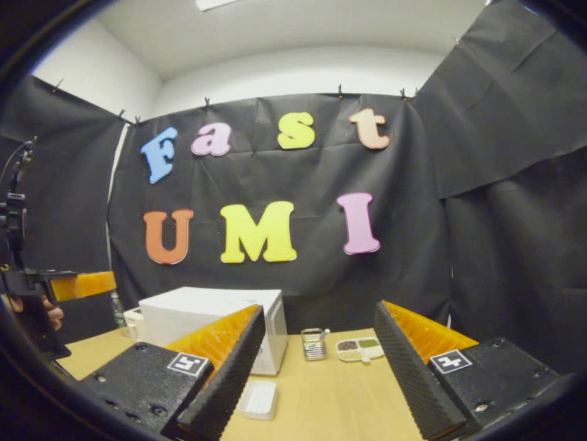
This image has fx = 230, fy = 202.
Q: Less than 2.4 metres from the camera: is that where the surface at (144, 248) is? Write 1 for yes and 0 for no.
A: 1
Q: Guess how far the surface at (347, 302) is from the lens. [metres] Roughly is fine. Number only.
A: 0.91
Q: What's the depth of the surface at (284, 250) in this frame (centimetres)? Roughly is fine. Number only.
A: 98
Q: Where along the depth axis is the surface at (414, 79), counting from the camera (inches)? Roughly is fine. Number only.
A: 52
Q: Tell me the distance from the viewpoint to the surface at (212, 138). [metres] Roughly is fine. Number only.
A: 1.08
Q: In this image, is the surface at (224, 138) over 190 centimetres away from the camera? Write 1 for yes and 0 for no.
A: 0
